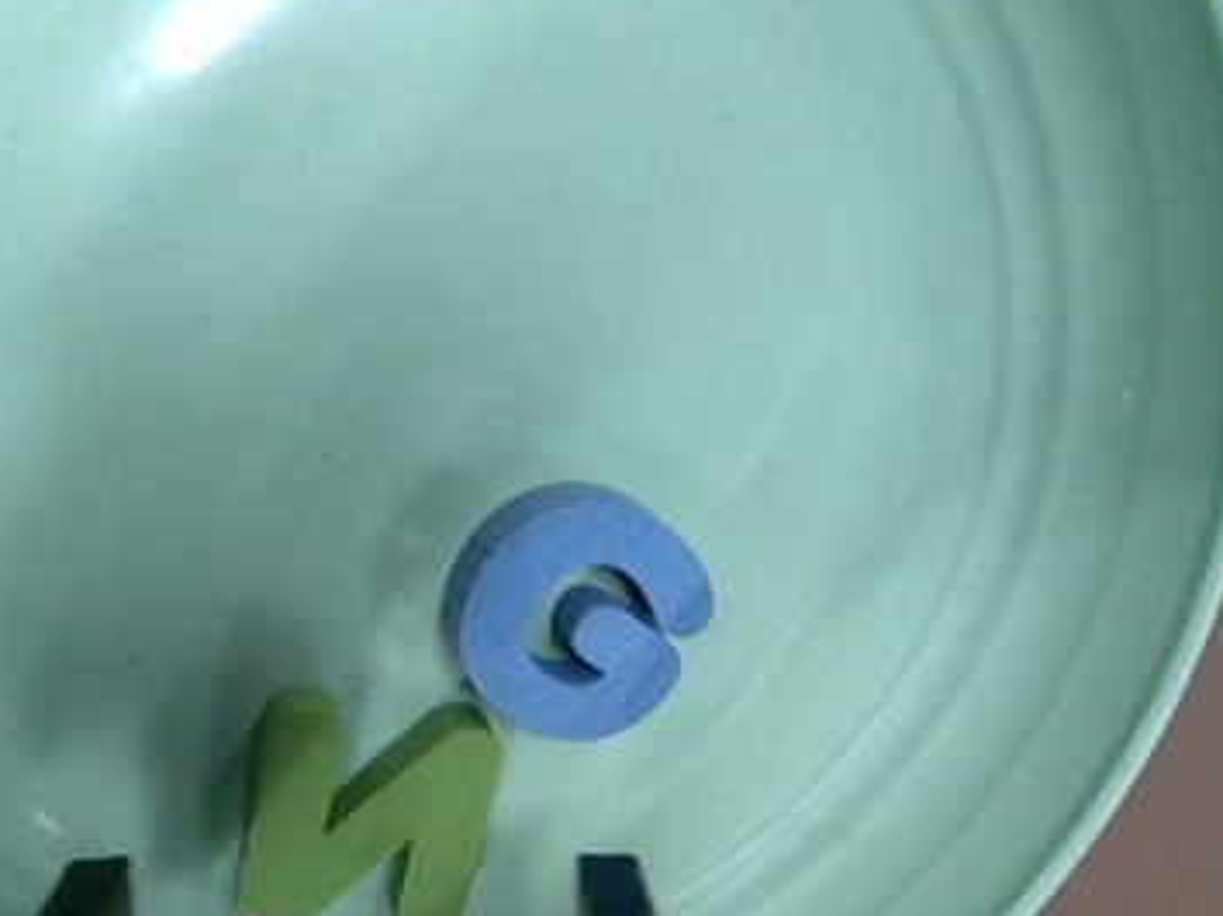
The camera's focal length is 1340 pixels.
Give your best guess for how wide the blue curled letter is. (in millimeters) 32 mm
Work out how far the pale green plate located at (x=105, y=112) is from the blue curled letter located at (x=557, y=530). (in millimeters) 72 mm
